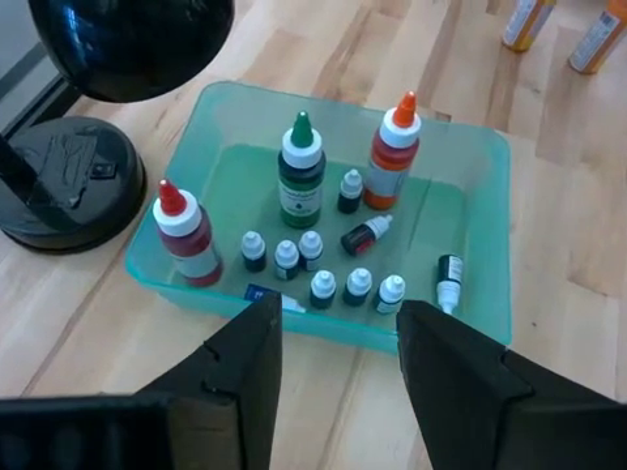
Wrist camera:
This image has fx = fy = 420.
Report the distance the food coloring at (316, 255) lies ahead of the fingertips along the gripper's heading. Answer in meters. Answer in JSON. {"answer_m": 0.205}
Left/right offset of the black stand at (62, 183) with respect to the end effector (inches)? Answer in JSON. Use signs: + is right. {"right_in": -8.4}
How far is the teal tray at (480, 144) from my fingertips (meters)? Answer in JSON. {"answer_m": 0.289}
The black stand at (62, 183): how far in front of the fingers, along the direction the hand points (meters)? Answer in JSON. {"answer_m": 0.247}
